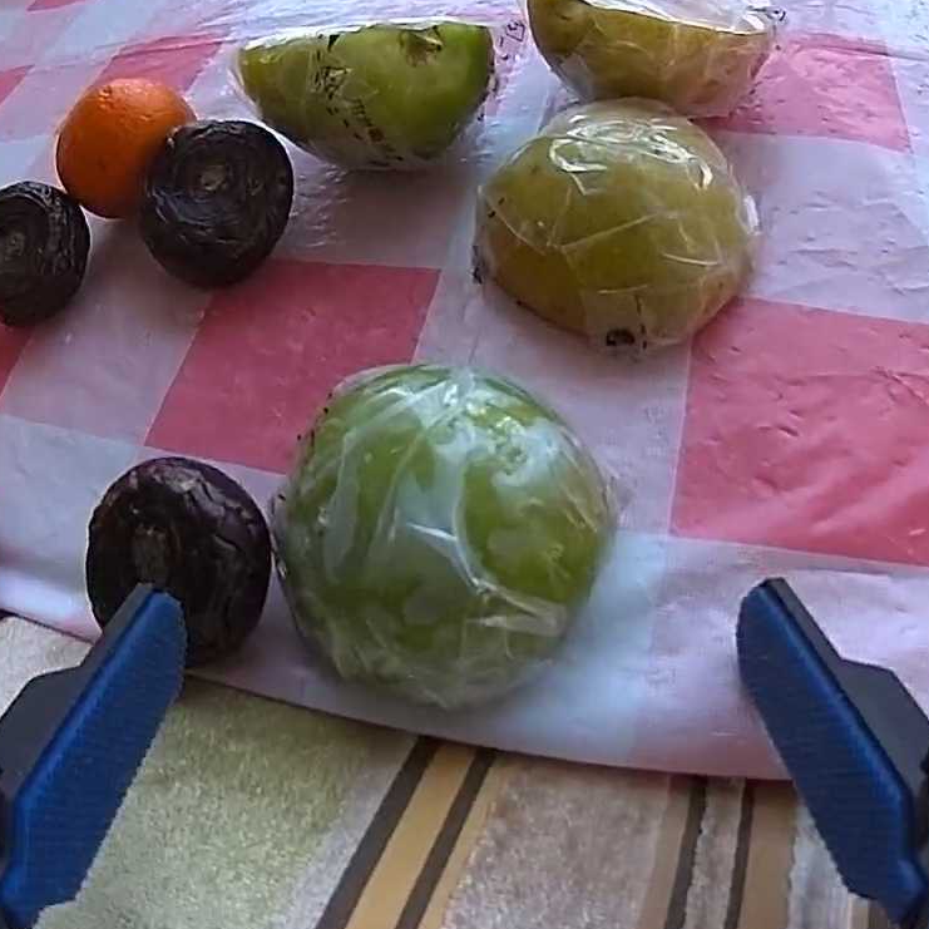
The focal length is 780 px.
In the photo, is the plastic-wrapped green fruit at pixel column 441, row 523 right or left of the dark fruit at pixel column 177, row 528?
right
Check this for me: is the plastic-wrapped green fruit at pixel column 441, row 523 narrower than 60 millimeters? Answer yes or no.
yes
